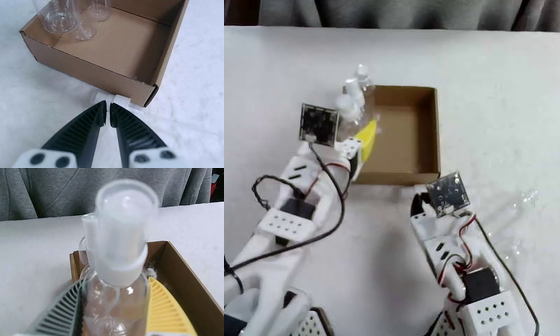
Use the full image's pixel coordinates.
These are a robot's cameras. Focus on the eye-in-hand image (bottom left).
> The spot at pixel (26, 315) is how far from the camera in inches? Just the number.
9.1
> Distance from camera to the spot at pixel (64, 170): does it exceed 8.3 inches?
yep
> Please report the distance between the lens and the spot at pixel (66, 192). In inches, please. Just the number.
14.3
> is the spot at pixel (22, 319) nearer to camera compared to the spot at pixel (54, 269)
yep
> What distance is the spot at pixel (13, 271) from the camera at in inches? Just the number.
11.5
